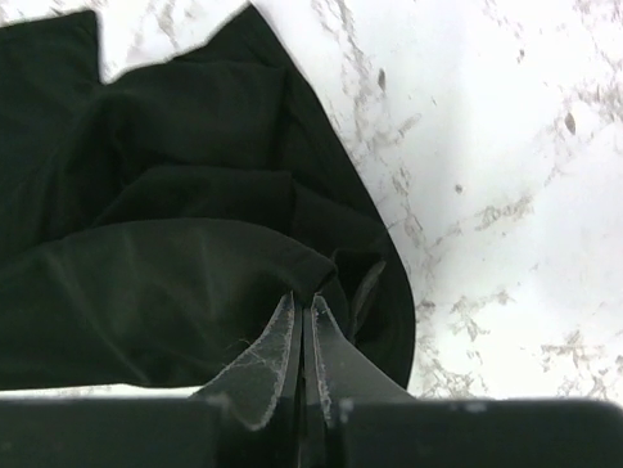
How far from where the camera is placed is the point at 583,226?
0.316 meters

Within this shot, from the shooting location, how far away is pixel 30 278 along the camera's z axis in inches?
10.01

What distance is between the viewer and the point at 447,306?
335 mm

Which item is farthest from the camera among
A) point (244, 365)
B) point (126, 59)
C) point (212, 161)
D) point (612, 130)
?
point (126, 59)

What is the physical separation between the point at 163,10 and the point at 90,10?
7.3 centimetres

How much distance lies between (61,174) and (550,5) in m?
0.376

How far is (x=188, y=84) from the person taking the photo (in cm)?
37.6

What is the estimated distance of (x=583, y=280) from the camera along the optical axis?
0.313m

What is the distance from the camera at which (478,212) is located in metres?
0.334

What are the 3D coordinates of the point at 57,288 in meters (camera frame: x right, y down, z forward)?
(-0.131, 0.028, 0.257)

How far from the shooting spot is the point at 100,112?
375mm

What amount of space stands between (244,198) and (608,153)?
0.773ft

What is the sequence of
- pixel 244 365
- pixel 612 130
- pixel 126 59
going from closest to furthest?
pixel 244 365 < pixel 612 130 < pixel 126 59

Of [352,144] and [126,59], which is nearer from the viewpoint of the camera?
[352,144]

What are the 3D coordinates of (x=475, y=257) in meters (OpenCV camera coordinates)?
(0.109, 0.016, 0.332)

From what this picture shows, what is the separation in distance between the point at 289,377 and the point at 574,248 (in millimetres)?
285

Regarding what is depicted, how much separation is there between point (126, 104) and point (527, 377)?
339mm

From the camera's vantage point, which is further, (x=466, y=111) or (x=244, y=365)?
(x=466, y=111)

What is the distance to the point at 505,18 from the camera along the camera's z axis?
0.338 m

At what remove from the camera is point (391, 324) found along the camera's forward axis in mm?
334

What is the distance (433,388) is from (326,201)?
0.144 m

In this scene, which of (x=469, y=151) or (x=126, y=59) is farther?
(x=126, y=59)

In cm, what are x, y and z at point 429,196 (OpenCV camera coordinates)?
(8.1, -2.6, 34.3)
